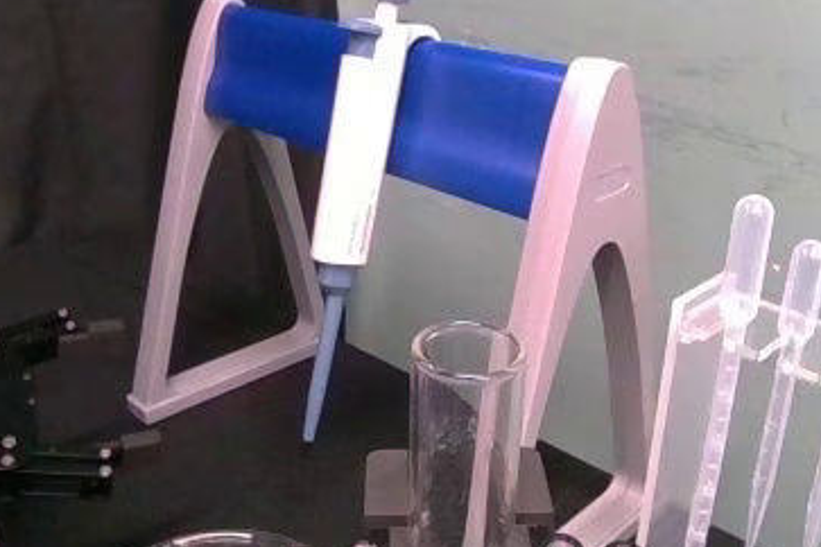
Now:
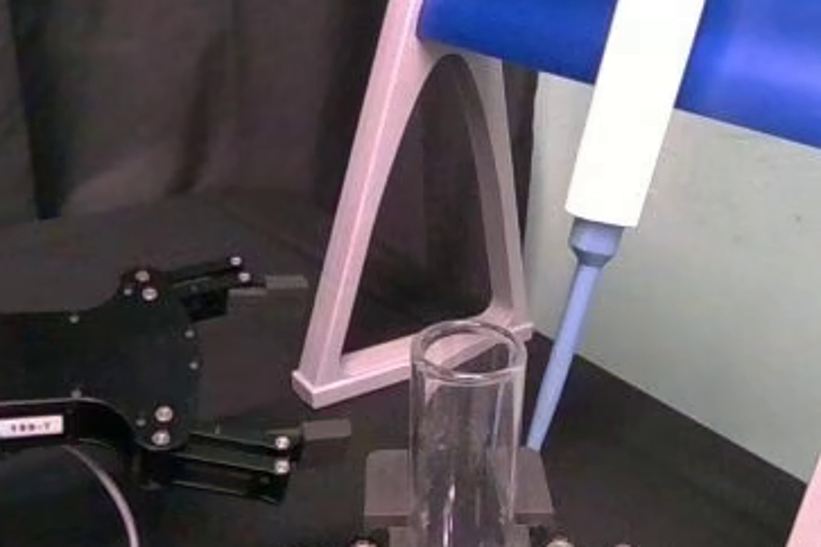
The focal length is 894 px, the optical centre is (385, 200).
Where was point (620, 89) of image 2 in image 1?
[340, 170]
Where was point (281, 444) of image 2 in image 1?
[105, 454]
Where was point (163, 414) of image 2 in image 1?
[8, 442]
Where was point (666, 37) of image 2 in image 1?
[370, 125]
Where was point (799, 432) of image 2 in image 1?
[582, 397]
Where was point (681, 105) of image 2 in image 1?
[392, 172]
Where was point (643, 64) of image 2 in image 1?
[356, 146]
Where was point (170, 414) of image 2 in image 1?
[14, 441]
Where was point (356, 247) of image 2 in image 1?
[171, 286]
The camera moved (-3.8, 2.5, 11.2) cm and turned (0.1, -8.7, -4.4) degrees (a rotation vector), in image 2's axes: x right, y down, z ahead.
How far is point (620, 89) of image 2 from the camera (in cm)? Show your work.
Same point in image 1: (340, 170)
Lens distortion: small
Without the rotation = (340, 170) rotated by (-0.1, 8.7, 4.4) degrees = (478, 173)
Disparity in x = 478 - 620 = -142 px
Pixels from centre = 478 - 385 = 93 px
Depth = (focal length × move right - pixels from centre × move ahead) / disparity = (894 × (-3.8) - 93 × 11.2) / (-142) = (-3397.2 - 1041.6) / (-142) = -4438.8 / (-142) = 31.3 cm
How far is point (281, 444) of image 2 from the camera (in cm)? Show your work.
Same point in image 1: (105, 454)
Lens distortion: small
Without the rotation = (105, 454) rotated by (-0.1, 8.7, 4.4) degrees = (230, 430)
Disparity in x = 230 - 281 = -51 px
Pixels from centre = 230 - 385 = -155 px
Depth = (focal length × move right - pixels from centre × move ahead) / disparity = (894 × (-3.8) - (-155) × 11.2) / (-51) = (-3397.2 - (-1736)) / (-51) = -1661.2 / (-51) = 32.6 cm
